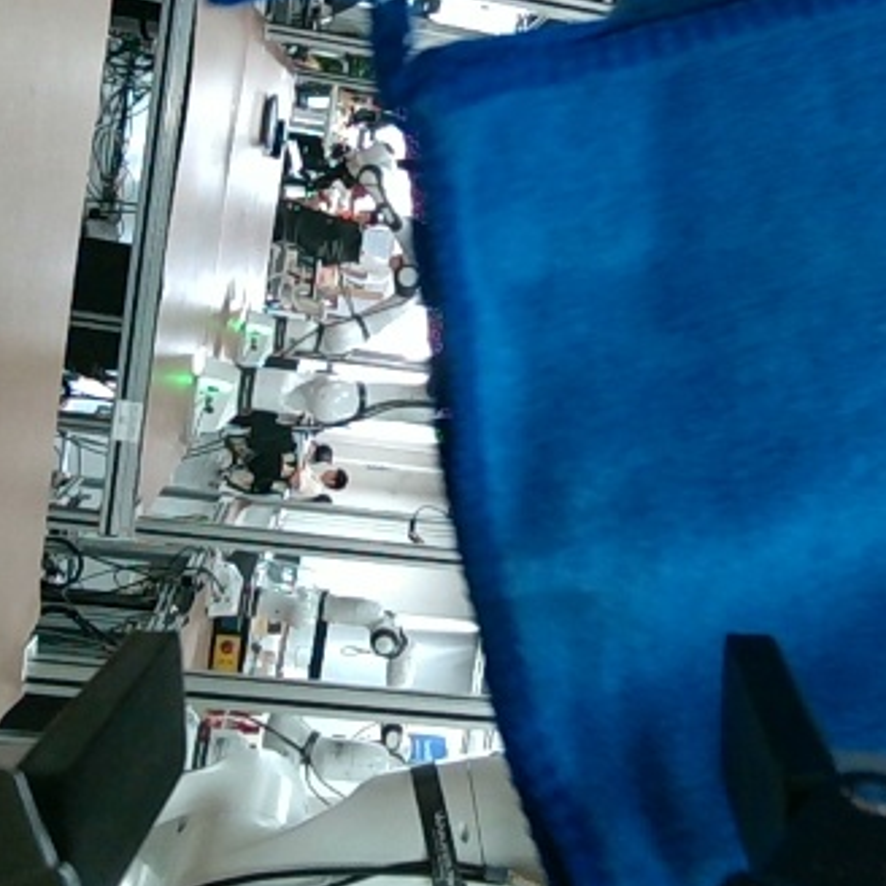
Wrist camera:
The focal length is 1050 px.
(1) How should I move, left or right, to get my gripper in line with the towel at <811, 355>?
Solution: right
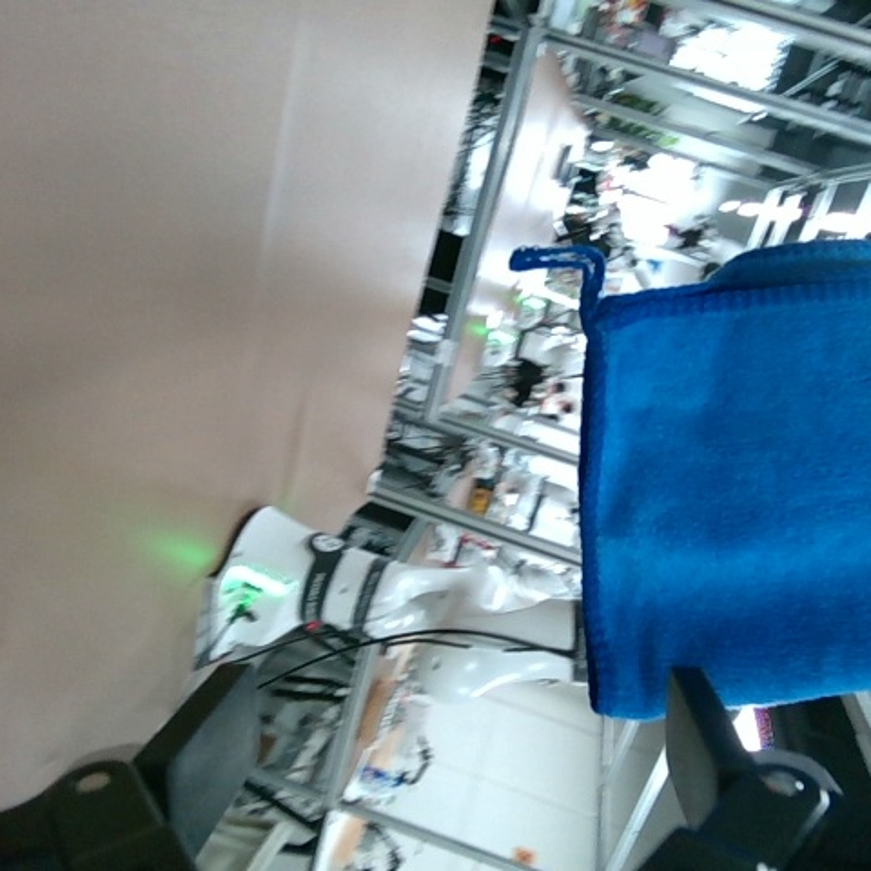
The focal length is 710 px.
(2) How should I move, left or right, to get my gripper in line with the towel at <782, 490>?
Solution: right
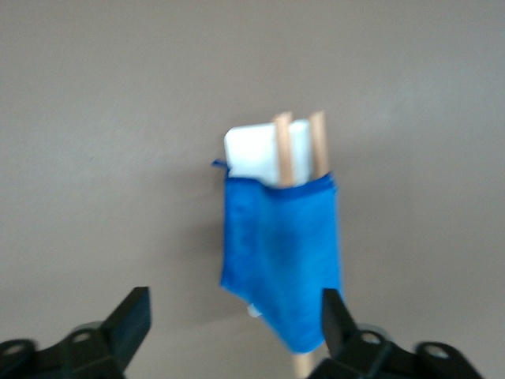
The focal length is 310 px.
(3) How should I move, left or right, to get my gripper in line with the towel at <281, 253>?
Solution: right
